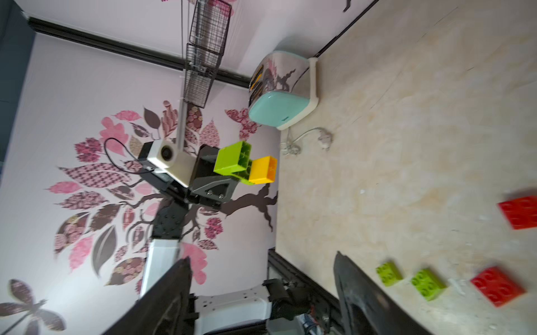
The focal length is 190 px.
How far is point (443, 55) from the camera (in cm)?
33.0
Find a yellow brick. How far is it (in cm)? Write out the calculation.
Pixel: (263, 170)
Endpoints: (261, 183), (265, 157)
Size in the image = √((265 - 261)² + (183 - 157)²) = 26 px
Physical size ≈ 3.5 cm
Depth = focal length × physical size / size in the image = 190 × 3.5 / 26 = 25.6 cm
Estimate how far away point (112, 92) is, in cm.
72.1
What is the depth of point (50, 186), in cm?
63.1
